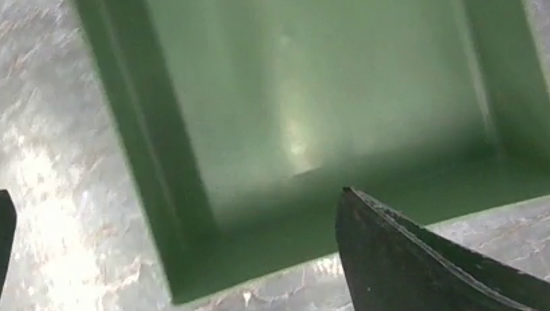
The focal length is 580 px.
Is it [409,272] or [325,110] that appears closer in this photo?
[409,272]

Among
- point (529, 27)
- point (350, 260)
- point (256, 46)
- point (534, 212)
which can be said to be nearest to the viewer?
point (350, 260)

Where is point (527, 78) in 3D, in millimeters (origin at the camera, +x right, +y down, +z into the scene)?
(110, -34, 274)

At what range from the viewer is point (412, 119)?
319 mm

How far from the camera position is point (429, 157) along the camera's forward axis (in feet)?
1.064

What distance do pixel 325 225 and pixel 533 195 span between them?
0.317 feet

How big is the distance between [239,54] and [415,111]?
9.7 centimetres

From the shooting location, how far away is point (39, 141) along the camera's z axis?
11.81 inches

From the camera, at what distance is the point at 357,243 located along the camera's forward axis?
13.8cm

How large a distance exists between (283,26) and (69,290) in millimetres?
190

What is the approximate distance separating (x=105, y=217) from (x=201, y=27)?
11.7 cm

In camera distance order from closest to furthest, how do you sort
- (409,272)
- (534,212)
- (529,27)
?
(409,272)
(529,27)
(534,212)

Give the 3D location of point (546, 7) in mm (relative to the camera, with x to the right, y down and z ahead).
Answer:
(136, -75, 315)

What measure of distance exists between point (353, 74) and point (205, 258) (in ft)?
0.410

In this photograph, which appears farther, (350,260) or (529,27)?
(529,27)

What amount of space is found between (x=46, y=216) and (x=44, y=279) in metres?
0.038

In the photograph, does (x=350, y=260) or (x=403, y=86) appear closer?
(x=350, y=260)

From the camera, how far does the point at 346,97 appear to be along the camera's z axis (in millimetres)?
313

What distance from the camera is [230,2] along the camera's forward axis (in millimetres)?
297

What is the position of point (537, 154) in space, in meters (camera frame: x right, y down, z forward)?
(0.120, -0.001, 0.290)

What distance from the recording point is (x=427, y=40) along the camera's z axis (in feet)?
1.023

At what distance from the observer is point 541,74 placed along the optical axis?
26.1 centimetres

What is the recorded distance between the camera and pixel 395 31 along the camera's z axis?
30.9 cm
